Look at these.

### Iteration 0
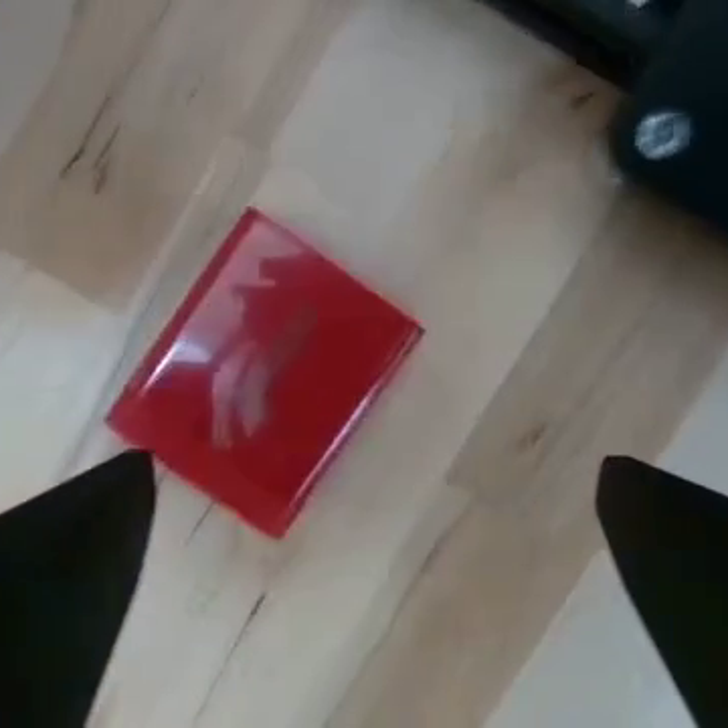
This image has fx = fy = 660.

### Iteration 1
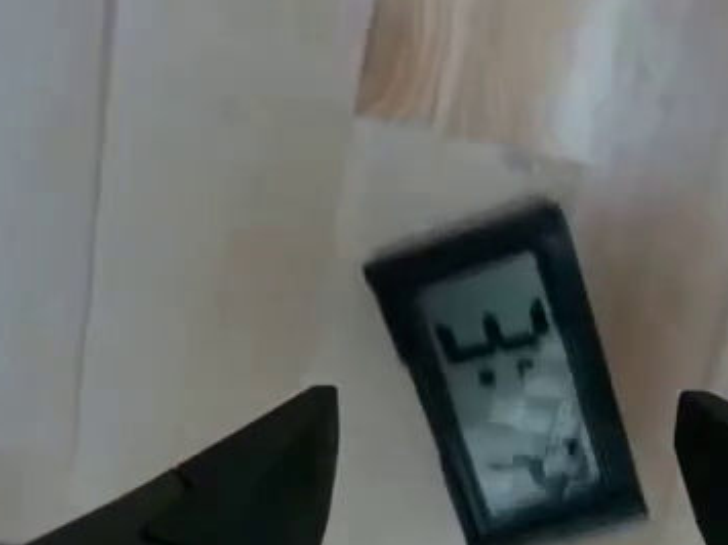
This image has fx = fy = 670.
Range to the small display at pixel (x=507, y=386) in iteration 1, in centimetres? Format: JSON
{"answer_cm": 12.1}
